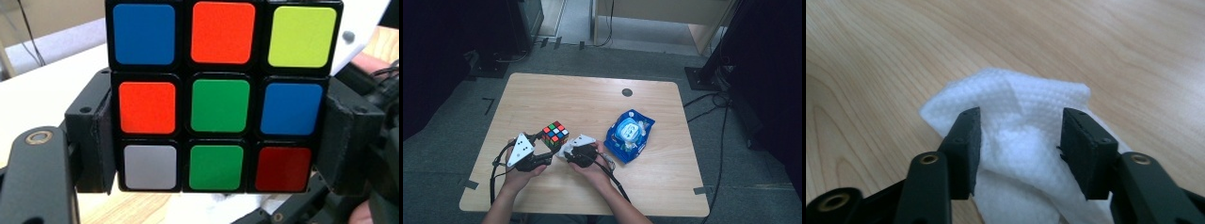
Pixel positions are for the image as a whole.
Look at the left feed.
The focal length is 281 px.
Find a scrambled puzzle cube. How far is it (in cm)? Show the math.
Position in the image: (220, 99)
Edge pixels: (112, 91), (326, 91)
Size in the image = 326 - 112 = 214 px
True size ~ 6.4 cm
Distance from the camera = focal length * true size / size in the image = 281 * 6.4 / 214 = 8.4 cm
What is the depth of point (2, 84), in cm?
42.4
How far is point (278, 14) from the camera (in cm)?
7.6
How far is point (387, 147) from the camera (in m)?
0.066
